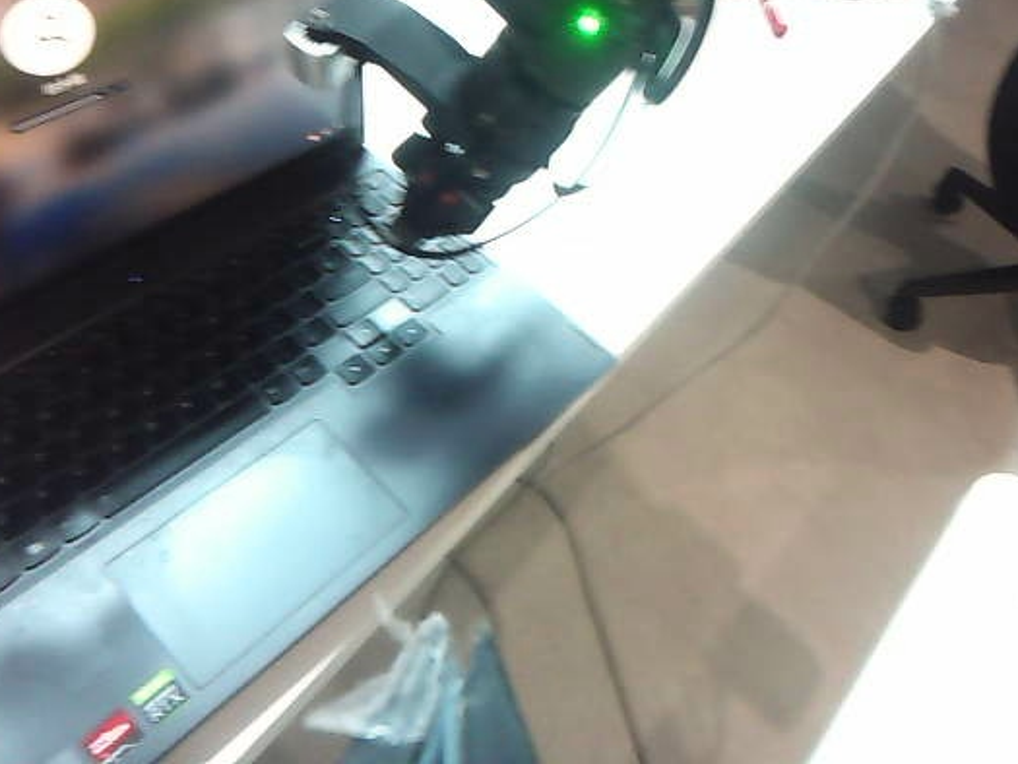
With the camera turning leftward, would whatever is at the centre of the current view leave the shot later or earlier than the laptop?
Earlier.
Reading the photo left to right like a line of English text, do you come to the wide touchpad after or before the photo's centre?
Before.
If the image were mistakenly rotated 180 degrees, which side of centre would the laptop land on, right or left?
Right.
